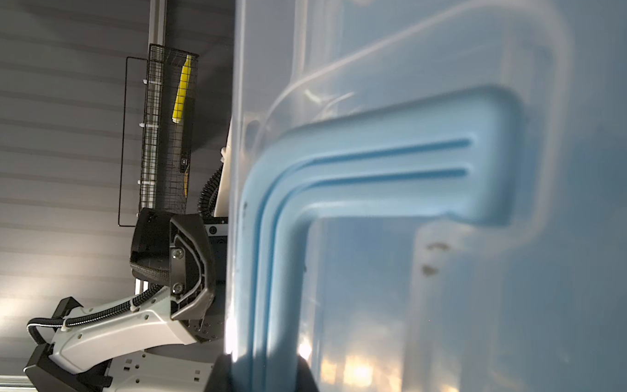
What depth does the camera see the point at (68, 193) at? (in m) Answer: Close to 0.645 meters.
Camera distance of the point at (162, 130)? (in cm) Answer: About 66.4 centimeters from the camera.
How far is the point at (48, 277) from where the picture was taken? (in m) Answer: Depth: 0.658 meters.
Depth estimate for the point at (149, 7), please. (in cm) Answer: Looks like 63.2 centimeters.
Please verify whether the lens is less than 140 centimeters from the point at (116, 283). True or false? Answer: true
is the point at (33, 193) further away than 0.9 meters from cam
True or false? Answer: false
